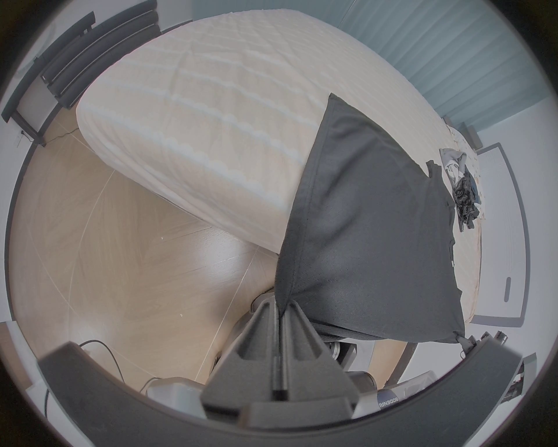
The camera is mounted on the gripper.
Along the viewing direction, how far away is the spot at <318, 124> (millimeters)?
242 millimeters
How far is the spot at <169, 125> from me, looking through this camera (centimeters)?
17.4 centimeters
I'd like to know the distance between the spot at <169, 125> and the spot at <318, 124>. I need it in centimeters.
25.1 centimeters
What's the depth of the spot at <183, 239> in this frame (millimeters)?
546 millimeters
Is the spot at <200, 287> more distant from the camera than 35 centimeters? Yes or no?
yes
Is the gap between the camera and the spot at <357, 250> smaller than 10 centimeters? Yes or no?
no
